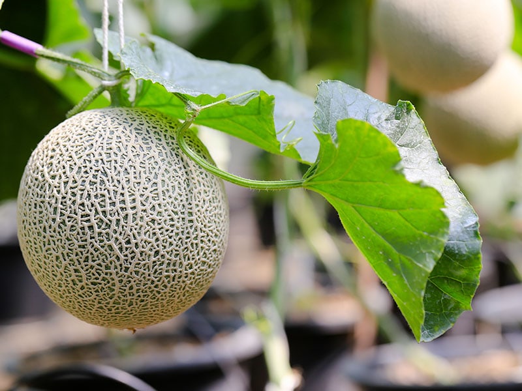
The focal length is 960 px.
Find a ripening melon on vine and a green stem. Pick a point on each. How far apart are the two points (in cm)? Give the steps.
Ripening melon on vine: at (121, 219), depth: about 59.8 cm
Green stem: at (226, 174), depth: about 60.2 cm
Offset in the image plane: about 7.1 cm
Depth offset = 60.2 - 59.8 = 0.4 cm
Distance = sqrt(offset in the image plane^2 + depth offset^2) = sqrt(7.1^2 + 0.4^2) = 7.1 cm
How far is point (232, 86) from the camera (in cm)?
73.9
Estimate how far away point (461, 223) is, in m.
0.603
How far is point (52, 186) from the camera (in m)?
0.608
